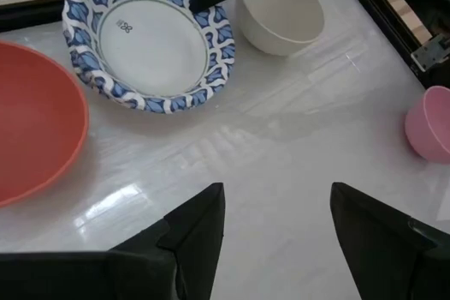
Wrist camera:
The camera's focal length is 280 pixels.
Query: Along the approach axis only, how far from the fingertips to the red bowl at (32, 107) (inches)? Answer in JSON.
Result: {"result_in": 7.2}
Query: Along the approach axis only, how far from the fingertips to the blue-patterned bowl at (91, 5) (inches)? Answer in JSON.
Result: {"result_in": 9.6}
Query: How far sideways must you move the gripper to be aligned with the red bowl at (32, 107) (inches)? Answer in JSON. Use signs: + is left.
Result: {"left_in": 9.4}
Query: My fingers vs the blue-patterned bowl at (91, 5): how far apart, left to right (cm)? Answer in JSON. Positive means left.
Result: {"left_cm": 19.1}
